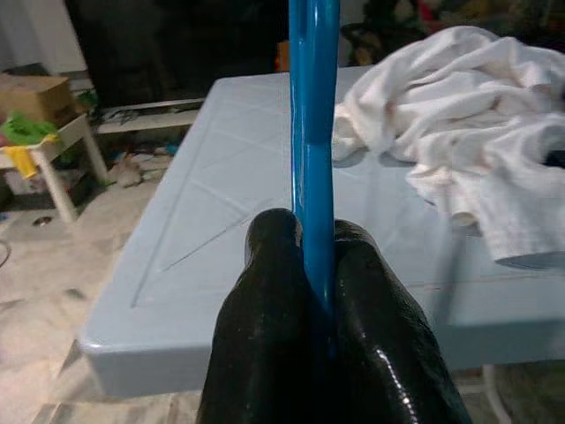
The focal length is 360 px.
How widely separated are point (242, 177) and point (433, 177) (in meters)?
0.185

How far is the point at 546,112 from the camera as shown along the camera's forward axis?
0.286 metres

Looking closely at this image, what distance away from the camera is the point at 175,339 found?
7.80 inches

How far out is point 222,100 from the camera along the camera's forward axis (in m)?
0.677

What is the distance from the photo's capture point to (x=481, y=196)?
241 mm

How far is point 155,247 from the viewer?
10.70 inches

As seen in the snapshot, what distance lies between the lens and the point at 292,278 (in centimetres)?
6.7

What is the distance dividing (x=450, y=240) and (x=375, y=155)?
0.152m

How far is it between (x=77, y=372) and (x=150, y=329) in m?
1.054

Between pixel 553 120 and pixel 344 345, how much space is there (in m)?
0.309

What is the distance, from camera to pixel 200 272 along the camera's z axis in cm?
24.5

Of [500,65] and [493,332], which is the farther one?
[500,65]

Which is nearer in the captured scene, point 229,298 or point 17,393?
point 229,298

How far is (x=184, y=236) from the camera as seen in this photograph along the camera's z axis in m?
0.282

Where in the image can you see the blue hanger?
(313, 132)

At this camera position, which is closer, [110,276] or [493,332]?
[493,332]

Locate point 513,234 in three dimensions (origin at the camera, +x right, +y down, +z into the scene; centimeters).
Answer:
(14.6, 1.4, 22.6)

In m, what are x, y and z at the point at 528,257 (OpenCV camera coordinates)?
(0.162, 0.029, 0.235)
